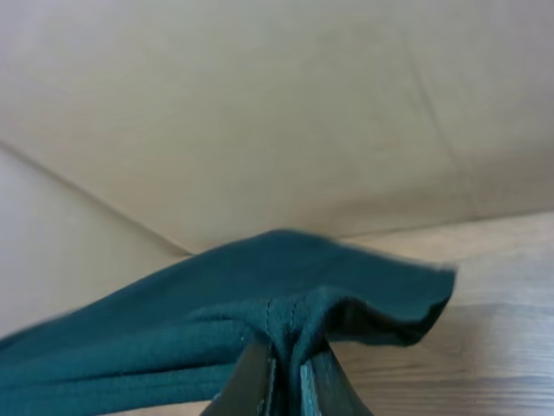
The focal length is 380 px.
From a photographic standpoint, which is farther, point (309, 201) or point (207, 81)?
point (309, 201)

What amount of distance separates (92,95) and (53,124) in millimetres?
171

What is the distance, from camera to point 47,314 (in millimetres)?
956

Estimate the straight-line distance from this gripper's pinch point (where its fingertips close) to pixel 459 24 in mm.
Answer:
432

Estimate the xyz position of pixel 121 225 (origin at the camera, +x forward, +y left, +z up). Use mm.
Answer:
(1126, 460, -53)

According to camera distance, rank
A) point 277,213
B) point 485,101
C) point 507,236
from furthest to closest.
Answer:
1. point 277,213
2. point 507,236
3. point 485,101

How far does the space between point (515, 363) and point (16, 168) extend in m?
1.106

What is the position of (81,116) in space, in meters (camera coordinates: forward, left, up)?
(0.717, 0.370, 0.174)

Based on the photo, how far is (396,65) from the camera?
46.0 cm

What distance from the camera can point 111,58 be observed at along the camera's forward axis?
574 mm

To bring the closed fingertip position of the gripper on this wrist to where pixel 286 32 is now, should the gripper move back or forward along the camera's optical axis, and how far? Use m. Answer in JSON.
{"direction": "forward", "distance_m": 0.370}

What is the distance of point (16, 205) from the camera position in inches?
36.46

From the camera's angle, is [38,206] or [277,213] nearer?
[277,213]

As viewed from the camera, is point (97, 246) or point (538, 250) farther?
point (97, 246)

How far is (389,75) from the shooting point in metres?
0.474

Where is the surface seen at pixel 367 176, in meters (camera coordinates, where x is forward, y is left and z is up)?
(0.640, -0.156, 0.054)

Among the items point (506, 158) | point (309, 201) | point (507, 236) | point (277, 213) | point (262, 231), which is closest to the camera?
point (506, 158)

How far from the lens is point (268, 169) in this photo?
69.9cm

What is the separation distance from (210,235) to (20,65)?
0.543 meters

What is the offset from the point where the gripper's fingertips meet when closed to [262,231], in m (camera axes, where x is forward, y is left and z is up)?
(0.808, 0.037, -0.022)

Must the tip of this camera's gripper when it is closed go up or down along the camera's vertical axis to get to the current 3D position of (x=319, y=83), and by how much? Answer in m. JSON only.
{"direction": "up", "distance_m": 0.205}

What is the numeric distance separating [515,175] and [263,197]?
45.1cm

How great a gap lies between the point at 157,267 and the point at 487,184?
971mm

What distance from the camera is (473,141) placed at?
0.520 m

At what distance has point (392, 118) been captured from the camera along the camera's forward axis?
52.7 cm

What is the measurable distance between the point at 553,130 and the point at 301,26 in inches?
13.76

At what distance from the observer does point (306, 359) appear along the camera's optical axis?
7.1cm
